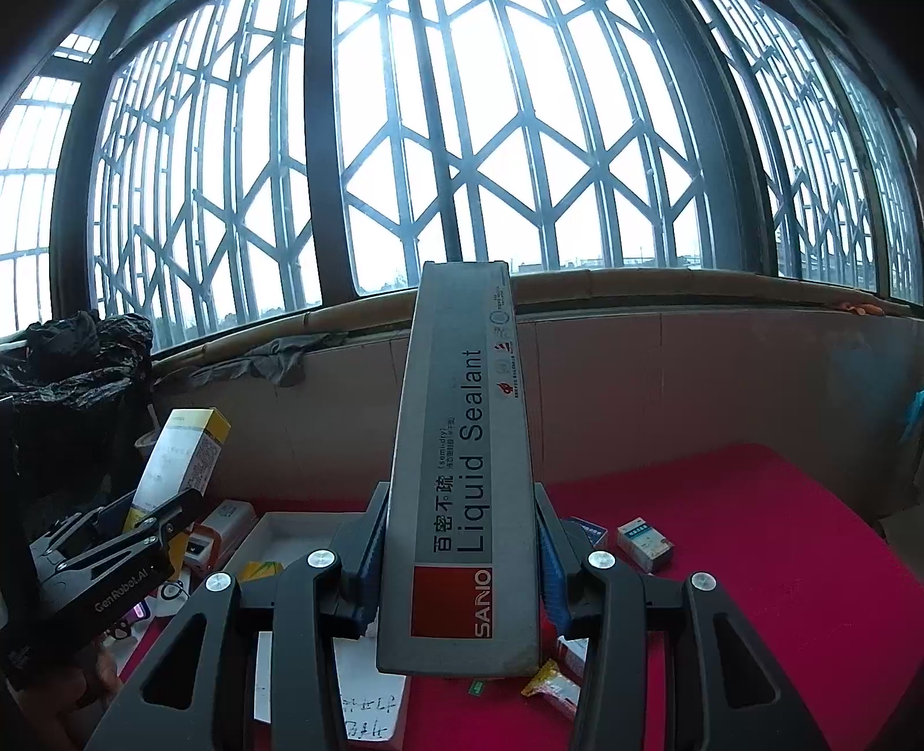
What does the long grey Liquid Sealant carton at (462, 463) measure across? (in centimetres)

roughly 4.2cm

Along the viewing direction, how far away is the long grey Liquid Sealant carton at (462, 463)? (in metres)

Roughly 0.106m.

